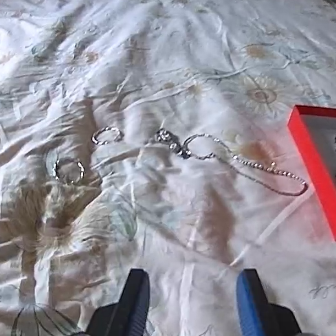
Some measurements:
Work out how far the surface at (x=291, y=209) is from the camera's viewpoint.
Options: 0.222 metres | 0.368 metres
0.368 metres
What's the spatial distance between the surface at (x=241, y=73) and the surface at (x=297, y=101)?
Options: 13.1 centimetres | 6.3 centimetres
13.1 centimetres
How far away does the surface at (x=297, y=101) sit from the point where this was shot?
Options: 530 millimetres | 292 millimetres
530 millimetres
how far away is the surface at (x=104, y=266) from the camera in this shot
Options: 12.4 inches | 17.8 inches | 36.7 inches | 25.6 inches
12.4 inches
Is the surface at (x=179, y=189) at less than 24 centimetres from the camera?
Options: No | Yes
No
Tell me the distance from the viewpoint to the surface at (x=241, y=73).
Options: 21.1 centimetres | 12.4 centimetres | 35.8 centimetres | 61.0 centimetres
61.0 centimetres
